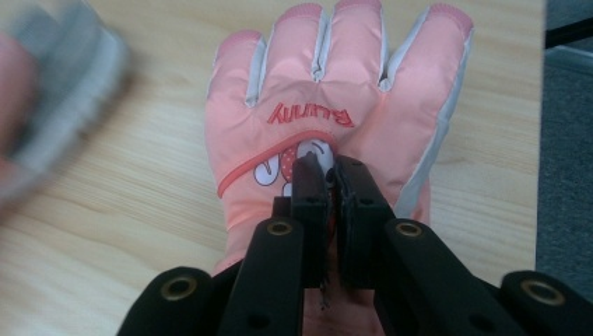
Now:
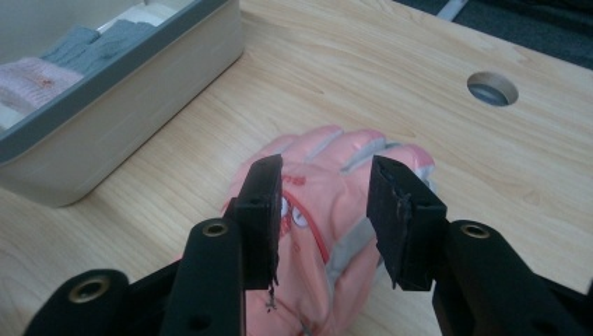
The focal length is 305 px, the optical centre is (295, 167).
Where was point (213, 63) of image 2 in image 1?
out of view
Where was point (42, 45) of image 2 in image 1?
out of view
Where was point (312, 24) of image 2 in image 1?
out of view
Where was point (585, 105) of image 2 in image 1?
out of view
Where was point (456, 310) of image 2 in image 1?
on the gripper
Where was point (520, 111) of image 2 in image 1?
out of view
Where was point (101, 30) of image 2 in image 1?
out of view
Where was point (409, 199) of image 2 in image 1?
on the gripper
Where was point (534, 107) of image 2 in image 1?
out of view
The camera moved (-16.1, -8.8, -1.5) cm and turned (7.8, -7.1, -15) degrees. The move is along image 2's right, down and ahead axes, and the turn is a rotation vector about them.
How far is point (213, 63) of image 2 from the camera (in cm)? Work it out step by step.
In image 1: out of view, so can't triangulate
Estimated depth ≈ 29.7 cm
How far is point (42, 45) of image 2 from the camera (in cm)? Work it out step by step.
In image 1: out of view, so can't triangulate
Estimated depth ≈ 32.2 cm
